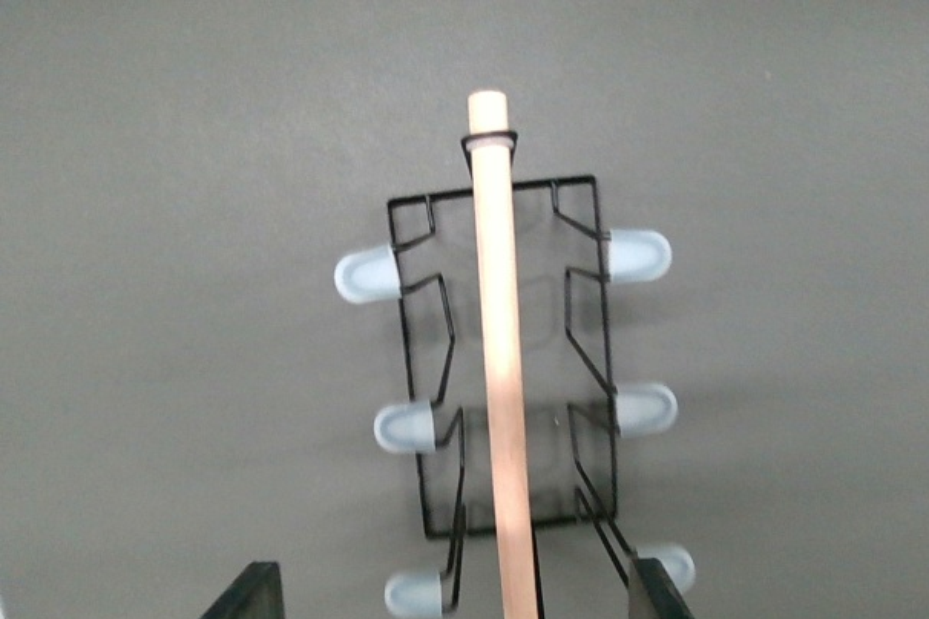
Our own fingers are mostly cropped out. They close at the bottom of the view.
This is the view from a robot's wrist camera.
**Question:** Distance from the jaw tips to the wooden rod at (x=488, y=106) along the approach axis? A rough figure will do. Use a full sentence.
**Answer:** Along the gripper's pointing direction, the wooden rod at (x=488, y=106) lies ahead of the fingertips by 4 centimetres.

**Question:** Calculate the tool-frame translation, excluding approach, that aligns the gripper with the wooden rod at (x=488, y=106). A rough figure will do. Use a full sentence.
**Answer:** The in-plane displacement from the gripper axis to the wooden rod at (x=488, y=106) amounts to 1 centimetre to the right and 15 centimetres up.

